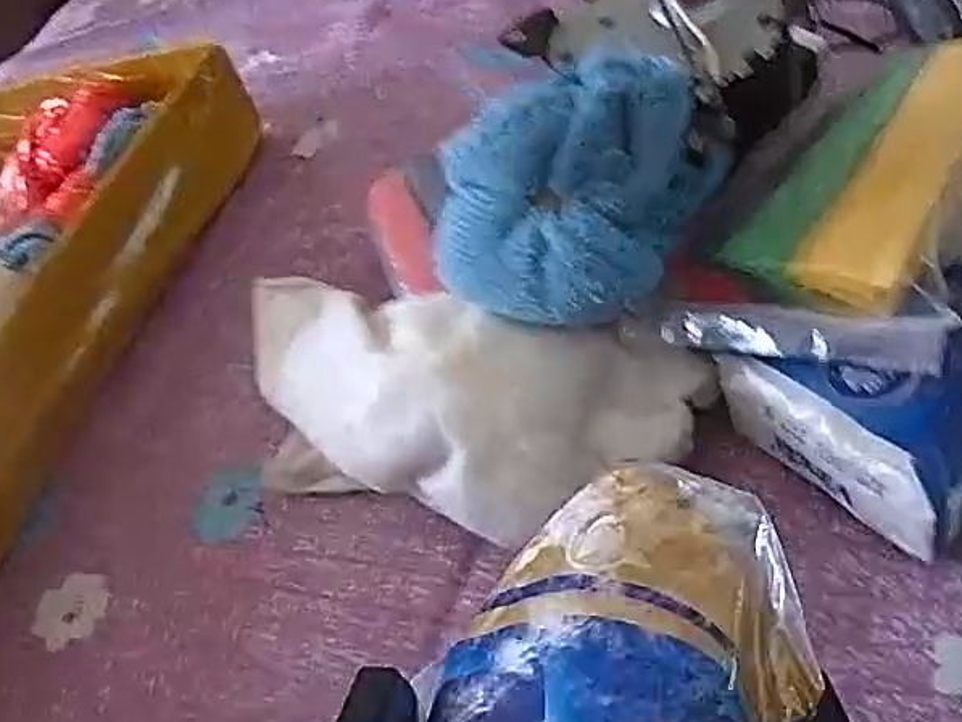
Q: Suppose something hits the white rag on the side opposite the green-and-yellow sponge pack at (x=883, y=179). Does the white rag move right or left in the image?
A: Right.
Q: Reading the image line by line, starting at the top like a page of text, which of the blue-and-white tissue pack at (x=940, y=405) or the green-and-yellow sponge pack at (x=883, y=179) comes later?
A: The blue-and-white tissue pack.
Q: If your eyes travel down the frame, which of the green-and-yellow sponge pack at (x=883, y=179) or the white rag is the final one they meet?
A: The white rag.
Q: Would the white rag have to shift left in the image to move horizontally toward the blue-and-white tissue pack at (x=940, y=405)?
A: No.
